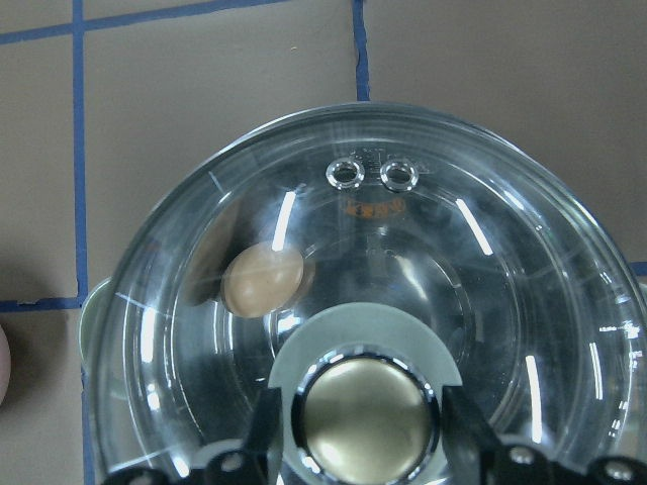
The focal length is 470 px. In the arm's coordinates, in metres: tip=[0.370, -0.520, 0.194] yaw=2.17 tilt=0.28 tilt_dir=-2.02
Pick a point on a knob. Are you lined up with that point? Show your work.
Knob: at (364, 422)
Going straight down, the gripper lands at: (360, 411)
Offset right in the image ≈ 0.003 m
Offset up in the image ≈ 0.001 m
Image right, in the arm's axes = (cos(yaw), sin(yaw)) = (cos(2.17), sin(2.17)) = (-0.564, 0.826)
Image up, in the arm's axes = (-sin(yaw), cos(yaw)) = (-0.826, -0.564)
Move = offset right × image right + offset up × image up = 0.003 × (-0.564, 0.826) + 0.001 × (-0.826, -0.564) = (-0.003, 0.002) m
New position = tip + move = (0.370, -0.520) + (-0.003, 0.002) = (0.367, -0.518) m
Distance to move = √((-0.003)² + 0.002²) = 0.004 m
Lined up (within 0.02 m)? 0.004 < 0.02, so yes
